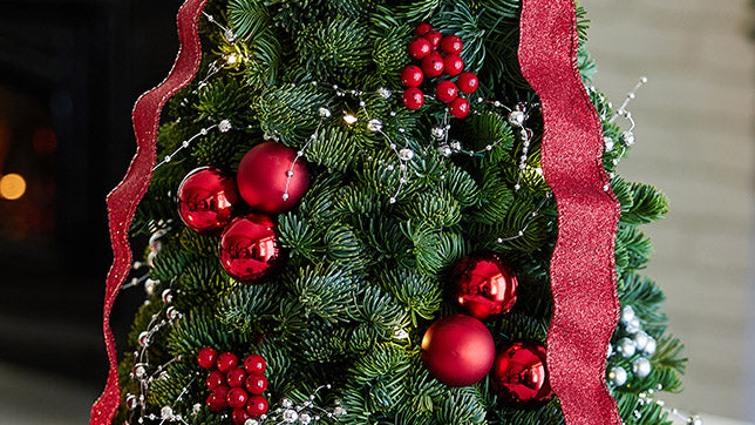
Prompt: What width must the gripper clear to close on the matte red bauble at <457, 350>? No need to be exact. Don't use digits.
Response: four centimetres

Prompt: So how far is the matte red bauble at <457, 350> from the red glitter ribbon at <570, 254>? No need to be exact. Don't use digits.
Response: eight centimetres

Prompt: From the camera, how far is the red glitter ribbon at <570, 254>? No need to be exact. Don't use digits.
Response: one hundred twenty-eight centimetres

